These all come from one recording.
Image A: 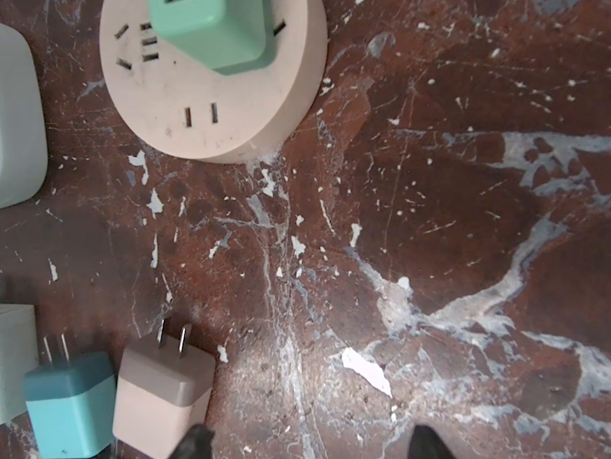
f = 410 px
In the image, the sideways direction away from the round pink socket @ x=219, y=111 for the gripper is right.
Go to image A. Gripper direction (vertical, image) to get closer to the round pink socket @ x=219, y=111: up.
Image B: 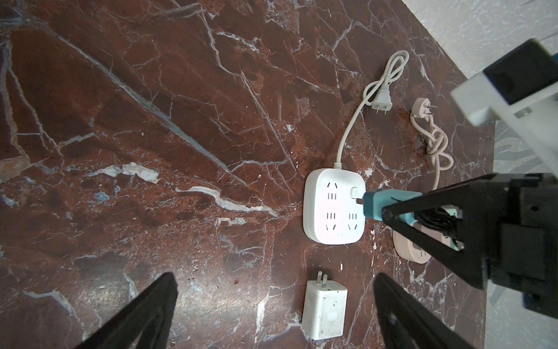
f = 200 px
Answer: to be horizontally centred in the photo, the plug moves left.
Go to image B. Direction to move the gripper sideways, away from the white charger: left.
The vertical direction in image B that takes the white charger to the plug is up.
